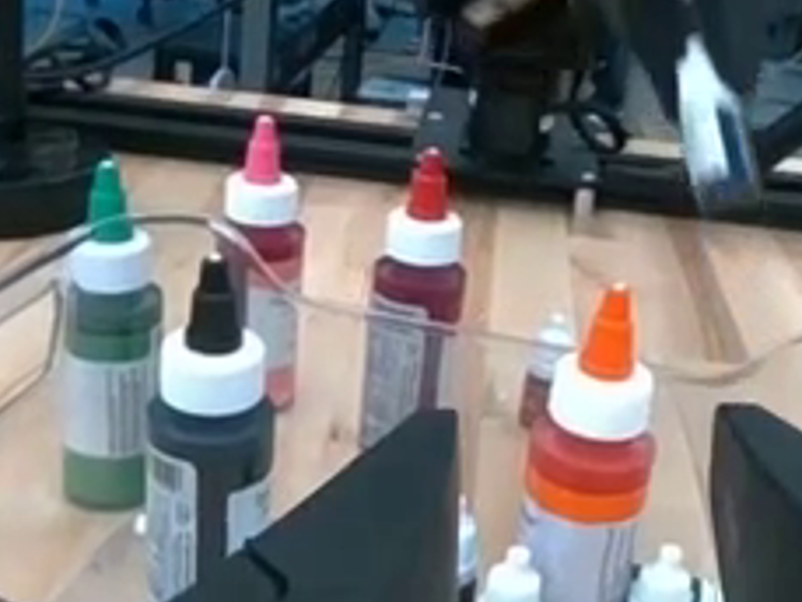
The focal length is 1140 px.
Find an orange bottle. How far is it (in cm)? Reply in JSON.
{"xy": [590, 467], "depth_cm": 31.0}
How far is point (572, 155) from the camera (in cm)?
78.2
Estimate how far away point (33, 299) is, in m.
0.544
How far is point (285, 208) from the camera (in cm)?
44.4
